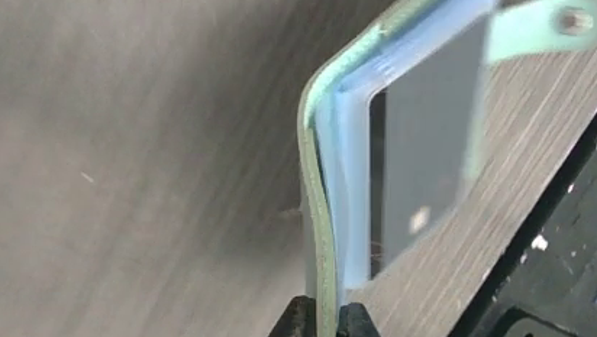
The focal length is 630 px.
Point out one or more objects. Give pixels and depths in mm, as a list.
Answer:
- card holder [335, 162]: 156 mm

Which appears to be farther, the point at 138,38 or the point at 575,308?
the point at 575,308

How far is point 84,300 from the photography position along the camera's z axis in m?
0.227

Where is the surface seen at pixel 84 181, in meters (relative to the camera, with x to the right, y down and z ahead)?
(-0.071, 0.005, 0.215)

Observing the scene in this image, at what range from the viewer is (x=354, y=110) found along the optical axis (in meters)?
0.159

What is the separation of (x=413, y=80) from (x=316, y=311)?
7.2 cm

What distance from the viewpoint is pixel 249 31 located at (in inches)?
8.53

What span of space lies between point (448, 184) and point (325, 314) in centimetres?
10.4

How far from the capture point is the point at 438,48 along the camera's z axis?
0.170 m

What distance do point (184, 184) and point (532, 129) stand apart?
5.84 inches

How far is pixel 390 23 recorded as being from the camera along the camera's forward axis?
6.51 inches

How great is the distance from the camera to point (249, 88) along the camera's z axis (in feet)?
0.730

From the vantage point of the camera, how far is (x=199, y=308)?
243 millimetres

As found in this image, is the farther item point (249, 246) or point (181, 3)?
point (249, 246)

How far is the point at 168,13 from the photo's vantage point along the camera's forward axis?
20.7cm

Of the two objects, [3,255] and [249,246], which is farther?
[249,246]

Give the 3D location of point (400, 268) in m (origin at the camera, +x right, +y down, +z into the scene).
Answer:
(0.045, 0.044, 0.268)

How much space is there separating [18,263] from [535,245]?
0.722ft
